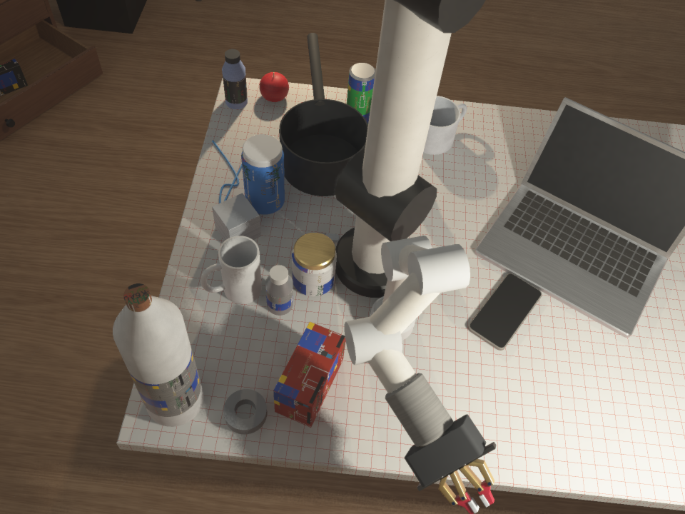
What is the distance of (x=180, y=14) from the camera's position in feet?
8.647

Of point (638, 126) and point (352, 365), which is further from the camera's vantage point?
point (638, 126)

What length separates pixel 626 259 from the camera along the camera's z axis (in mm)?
1234

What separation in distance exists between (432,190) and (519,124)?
0.520 metres

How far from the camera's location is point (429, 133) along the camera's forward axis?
1327mm

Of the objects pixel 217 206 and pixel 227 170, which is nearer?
pixel 217 206

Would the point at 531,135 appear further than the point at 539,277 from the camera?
Yes

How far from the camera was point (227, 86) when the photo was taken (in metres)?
1.366

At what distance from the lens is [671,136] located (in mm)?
1447

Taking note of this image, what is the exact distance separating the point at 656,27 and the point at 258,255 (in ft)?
7.922

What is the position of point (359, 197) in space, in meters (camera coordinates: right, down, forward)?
(0.026, -0.090, 1.010)

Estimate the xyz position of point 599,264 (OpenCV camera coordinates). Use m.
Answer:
(0.469, 0.014, 1.223)

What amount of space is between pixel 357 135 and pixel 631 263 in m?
0.571

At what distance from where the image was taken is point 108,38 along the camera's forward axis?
8.297 feet

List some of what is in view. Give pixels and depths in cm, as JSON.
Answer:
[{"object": "bottle", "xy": [234, 80], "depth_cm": 135.1}, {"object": "can", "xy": [361, 88], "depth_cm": 130.9}]

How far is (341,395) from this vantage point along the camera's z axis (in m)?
1.062

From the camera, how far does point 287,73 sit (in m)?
2.475

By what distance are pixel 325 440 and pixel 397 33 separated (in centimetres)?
59.6
